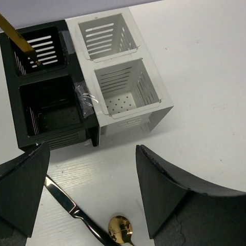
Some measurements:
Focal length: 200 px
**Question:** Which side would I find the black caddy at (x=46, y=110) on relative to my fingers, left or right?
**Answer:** left

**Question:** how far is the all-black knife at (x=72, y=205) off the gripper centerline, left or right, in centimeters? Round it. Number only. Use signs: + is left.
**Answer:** +4

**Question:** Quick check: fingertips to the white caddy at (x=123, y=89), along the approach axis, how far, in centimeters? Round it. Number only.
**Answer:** 21

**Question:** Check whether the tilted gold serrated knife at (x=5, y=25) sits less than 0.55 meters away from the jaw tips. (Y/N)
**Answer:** Y.

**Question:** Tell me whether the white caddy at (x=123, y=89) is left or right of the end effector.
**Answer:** right

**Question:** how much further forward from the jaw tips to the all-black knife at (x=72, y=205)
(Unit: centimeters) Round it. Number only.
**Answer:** 3

